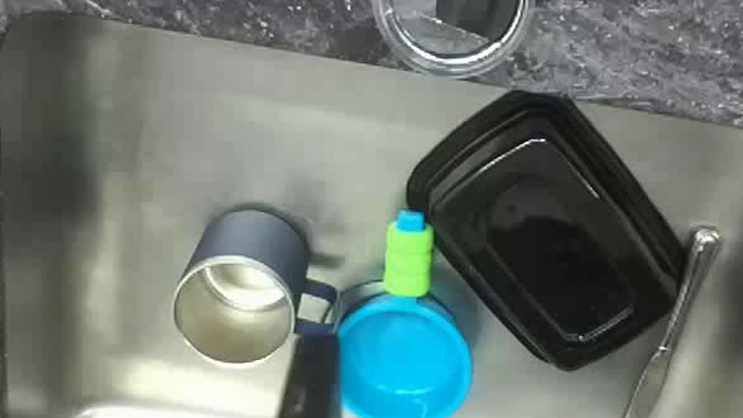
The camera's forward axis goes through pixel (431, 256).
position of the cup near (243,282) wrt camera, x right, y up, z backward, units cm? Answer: (-14.4, -2.0, -72.8)
